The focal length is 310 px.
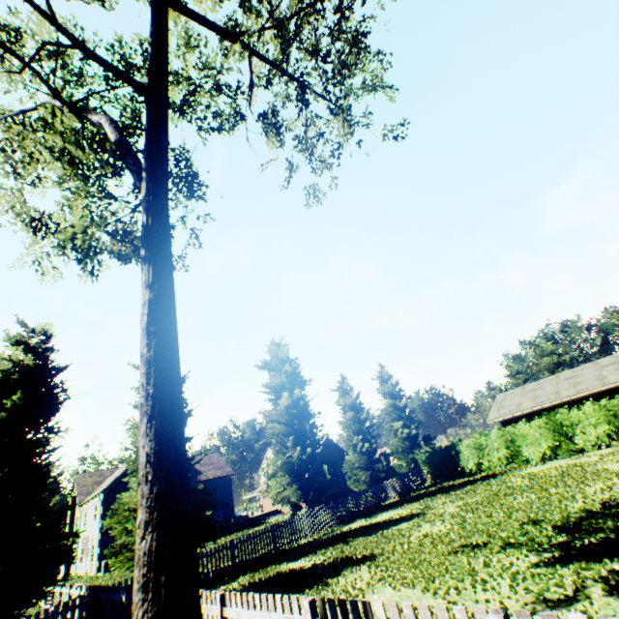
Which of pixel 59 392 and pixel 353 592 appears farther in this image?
pixel 59 392

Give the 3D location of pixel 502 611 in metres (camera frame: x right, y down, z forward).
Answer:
(1.57, 2.46, 2.52)

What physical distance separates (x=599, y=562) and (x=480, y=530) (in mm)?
4387

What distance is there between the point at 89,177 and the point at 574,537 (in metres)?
16.4

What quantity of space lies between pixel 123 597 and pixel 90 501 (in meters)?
36.1

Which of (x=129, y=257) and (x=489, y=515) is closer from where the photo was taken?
(x=129, y=257)

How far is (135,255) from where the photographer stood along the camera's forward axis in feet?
29.3

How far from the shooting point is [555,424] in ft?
72.6

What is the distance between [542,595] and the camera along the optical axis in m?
5.64

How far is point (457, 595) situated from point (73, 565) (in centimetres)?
5009

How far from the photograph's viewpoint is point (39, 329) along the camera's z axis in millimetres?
14672

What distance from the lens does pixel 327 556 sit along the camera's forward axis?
12.5 metres

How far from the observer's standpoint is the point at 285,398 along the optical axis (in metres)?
23.0

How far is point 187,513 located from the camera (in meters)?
4.02

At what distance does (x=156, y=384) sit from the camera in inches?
179

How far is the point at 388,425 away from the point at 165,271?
32.5m

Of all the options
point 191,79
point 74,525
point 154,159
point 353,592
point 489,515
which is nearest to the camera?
point 154,159

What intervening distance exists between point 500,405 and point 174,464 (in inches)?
1271

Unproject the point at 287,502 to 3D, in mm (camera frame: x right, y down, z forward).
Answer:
(-1434, 12712, 20391)

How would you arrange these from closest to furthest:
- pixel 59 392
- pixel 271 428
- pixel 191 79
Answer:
pixel 191 79
pixel 59 392
pixel 271 428

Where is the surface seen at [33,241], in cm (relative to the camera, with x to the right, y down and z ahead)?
(-954, -235, 1069)

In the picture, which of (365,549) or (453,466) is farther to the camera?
(453,466)

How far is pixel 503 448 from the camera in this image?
2398 cm
